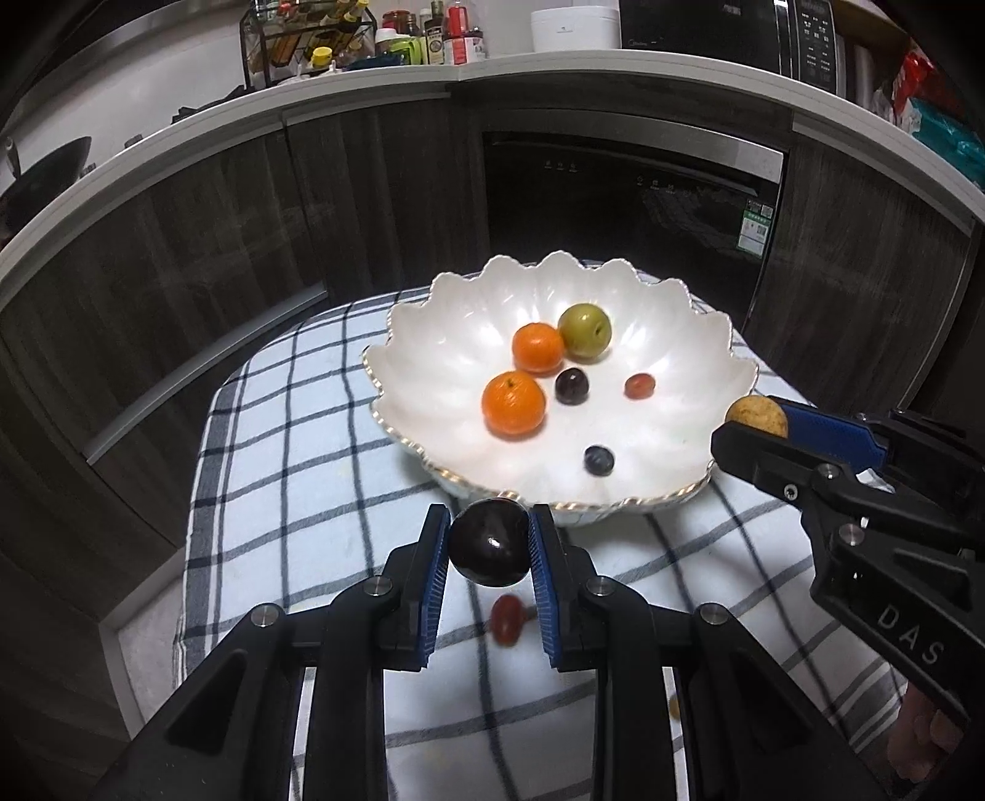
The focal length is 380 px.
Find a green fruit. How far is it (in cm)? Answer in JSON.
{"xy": [583, 330], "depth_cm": 30.3}
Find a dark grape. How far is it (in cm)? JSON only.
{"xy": [571, 386], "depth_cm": 28.2}
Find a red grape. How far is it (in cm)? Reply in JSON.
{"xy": [639, 387], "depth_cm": 28.3}
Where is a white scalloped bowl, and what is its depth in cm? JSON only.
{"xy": [431, 345], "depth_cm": 31.5}
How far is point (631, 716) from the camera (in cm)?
4.4
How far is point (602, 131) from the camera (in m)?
0.471
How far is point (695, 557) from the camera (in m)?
0.201
